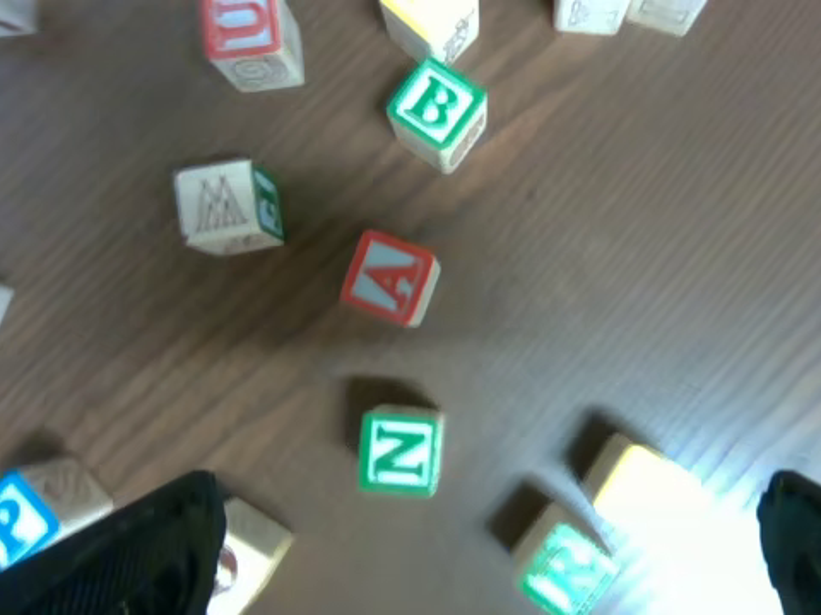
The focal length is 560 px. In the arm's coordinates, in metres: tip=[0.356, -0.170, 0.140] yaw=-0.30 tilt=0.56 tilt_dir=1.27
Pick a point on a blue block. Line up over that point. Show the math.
Blue block: pixel (9, 527)
Spot straight below the gripper: (483, 420)
Error right in the image ≈ -0.178 m
Error up in the image ≈ -0.040 m
Image right, in the arm's axes = (cos(yaw), sin(yaw)) = (cos(-0.30), sin(-0.30)) = (0.955, -0.296)
Image up, in the arm's axes = (-sin(yaw), cos(yaw)) = (0.296, 0.955)
Move = error right · image right + error up · image up = -0.178 · (0.955, -0.296) + (-0.040) · (0.296, 0.955) = (-0.182, 0.014) m
Target = tip + move = (0.356, -0.170) + (-0.182, 0.014) = (0.174, -0.156) m
Length of the move = √((-0.182)² + 0.014²) = 0.183 m
Lined up already (within 0.02 m)? 0.183 ≥ 0.02, so no
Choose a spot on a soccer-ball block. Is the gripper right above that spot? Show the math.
Soccer-ball block: pixel (47, 501)
Spot straight below the gripper: (483, 420)
Error right in the image ≈ -0.166 m
Error up in the image ≈ -0.031 m
Image right, in the arm's axes = (cos(yaw), sin(yaw)) = (cos(-0.30), sin(-0.30)) = (0.955, -0.296)
Image up, in the arm's axes = (-sin(yaw), cos(yaw)) = (0.296, 0.955)
Move = error right · image right + error up · image up = -0.166 · (0.955, -0.296) + (-0.031) · (0.296, 0.955) = (-0.168, 0.020) m
Target = tip + move = (0.356, -0.170) + (-0.168, 0.020) = (0.188, -0.150) m
Length of the move = √((-0.168)² + 0.020²) = 0.169 m
Lined up (within 0.02 m)? 0.169 ≥ 0.02, so no
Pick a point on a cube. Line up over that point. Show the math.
Cube: pixel (248, 36)
Spot straight below the gripper: (483, 420)
Error right in the image ≈ -0.096 m
Error up in the image ≈ 0.154 m
Image right, in the arm's axes = (cos(yaw), sin(yaw)) = (cos(-0.30), sin(-0.30)) = (0.955, -0.296)
Image up, in the arm's axes = (-sin(yaw), cos(yaw)) = (0.296, 0.955)
Move = error right · image right + error up · image up = -0.096 · (0.955, -0.296) + 0.154 · (0.296, 0.955) = (-0.046, 0.175) m
Target = tip + move = (0.356, -0.170) + (-0.046, 0.175) = (0.310, 0.005) m
Length of the move = √((-0.046)² + 0.175²) = 0.181 m
Lined up already (within 0.02 m)? 0.181 ≥ 0.02, so no
